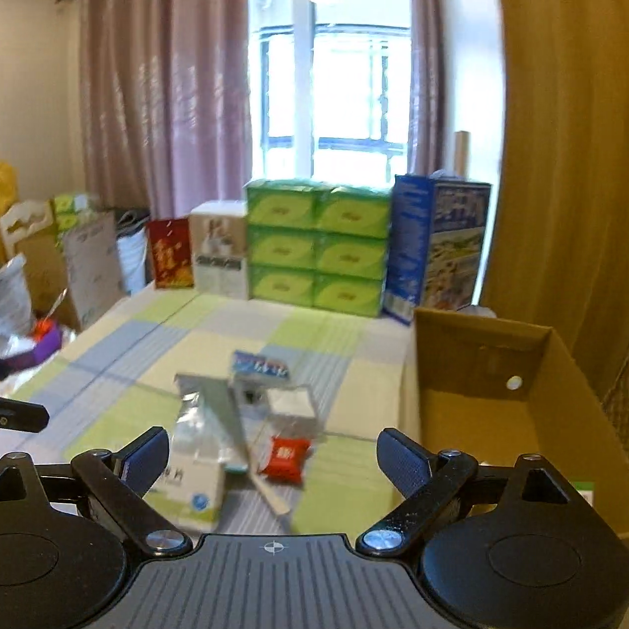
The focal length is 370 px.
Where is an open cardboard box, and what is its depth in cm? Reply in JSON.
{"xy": [518, 392], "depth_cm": 46.5}
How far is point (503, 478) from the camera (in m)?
0.075
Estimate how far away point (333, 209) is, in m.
0.610
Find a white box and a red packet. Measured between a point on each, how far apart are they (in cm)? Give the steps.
White box: pixel (190, 492), depth ≈ 32.0 cm
Red packet: pixel (287, 458), depth ≈ 38.9 cm
Offset across the image ≈ 9.3 cm
Depth offset = 38.9 − 32.0 = 6.9 cm
Total distance = √(offset across the image² + depth offset²) = √(9.3² + 6.9²) = 11.6 cm
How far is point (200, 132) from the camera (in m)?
1.480
